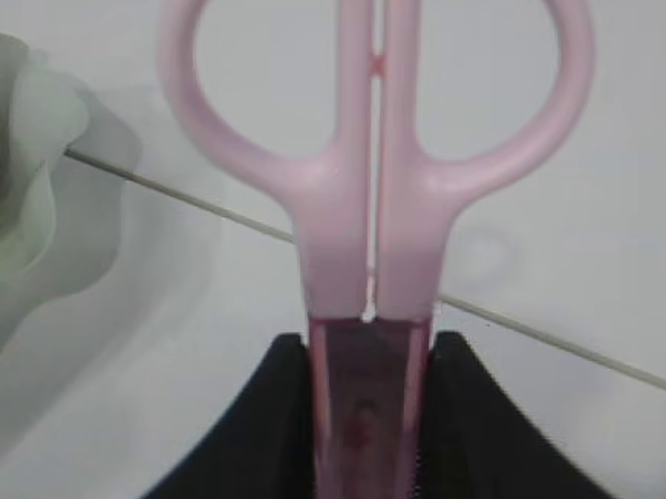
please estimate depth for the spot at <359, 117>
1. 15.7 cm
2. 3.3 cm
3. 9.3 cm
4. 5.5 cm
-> 3
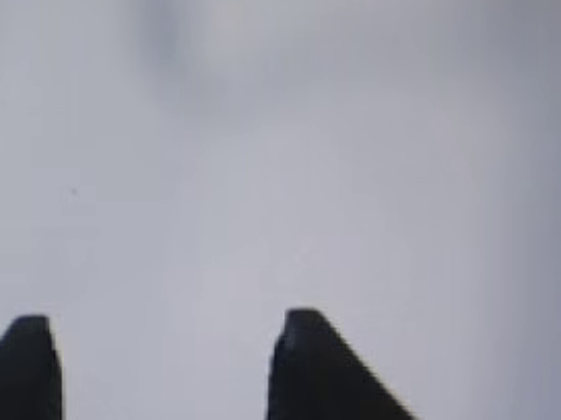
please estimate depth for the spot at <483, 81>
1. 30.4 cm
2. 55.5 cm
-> 1
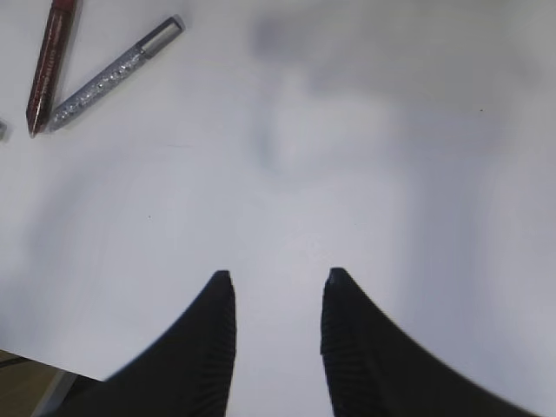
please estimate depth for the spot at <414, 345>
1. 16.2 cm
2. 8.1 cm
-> 2
